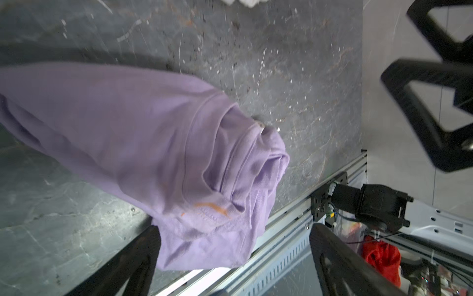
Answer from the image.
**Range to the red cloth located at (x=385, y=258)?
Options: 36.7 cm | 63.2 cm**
63.2 cm

